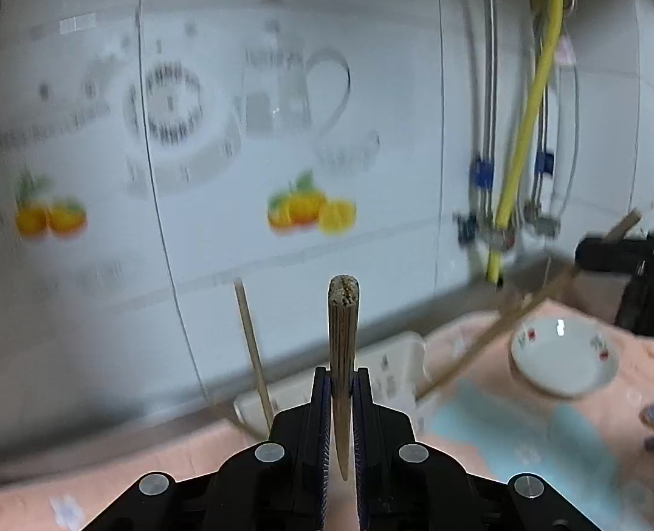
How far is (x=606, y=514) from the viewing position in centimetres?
25.4

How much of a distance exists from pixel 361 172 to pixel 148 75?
0.231 m

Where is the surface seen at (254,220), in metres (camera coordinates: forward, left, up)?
(0.339, 0.067, 0.041)

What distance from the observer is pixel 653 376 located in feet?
1.301

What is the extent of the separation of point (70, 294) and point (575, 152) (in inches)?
29.51

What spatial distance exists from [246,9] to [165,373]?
1.139ft

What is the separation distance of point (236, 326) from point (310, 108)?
223 mm

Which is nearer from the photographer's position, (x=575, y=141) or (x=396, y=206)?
(x=396, y=206)

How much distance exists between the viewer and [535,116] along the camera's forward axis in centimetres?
41.1

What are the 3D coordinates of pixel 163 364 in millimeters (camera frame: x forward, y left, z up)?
(333, 161, -95)

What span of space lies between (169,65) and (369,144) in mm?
214

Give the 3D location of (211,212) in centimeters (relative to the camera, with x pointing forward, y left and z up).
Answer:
(31.5, 10.0, 4.6)

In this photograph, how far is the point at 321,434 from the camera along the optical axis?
85mm

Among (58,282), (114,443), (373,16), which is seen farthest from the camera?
(373,16)

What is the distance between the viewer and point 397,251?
0.444 metres

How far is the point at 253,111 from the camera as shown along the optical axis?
11.92 inches

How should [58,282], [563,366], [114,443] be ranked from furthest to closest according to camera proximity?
1. [563,366]
2. [114,443]
3. [58,282]

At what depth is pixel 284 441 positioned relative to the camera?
0.275 ft

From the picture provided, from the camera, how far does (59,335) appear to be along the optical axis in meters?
0.268

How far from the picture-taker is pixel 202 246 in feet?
1.051

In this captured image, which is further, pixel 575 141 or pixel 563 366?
pixel 575 141

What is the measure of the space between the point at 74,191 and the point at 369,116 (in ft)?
0.936

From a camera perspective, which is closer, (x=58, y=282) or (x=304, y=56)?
(x=58, y=282)
